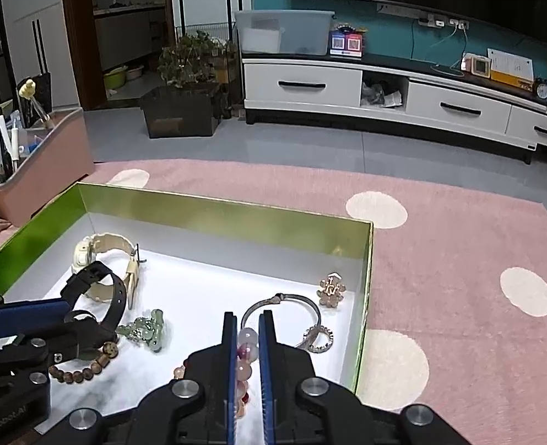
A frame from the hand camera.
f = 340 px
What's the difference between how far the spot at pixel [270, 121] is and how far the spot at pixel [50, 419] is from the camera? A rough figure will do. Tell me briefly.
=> 164cm farther.
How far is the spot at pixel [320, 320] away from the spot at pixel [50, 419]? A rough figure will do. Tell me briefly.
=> My estimate is 22cm.
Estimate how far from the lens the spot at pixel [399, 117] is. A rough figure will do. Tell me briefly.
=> The depth is 161cm.
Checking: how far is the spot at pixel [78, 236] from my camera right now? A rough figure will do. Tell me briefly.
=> I'd say 30cm.
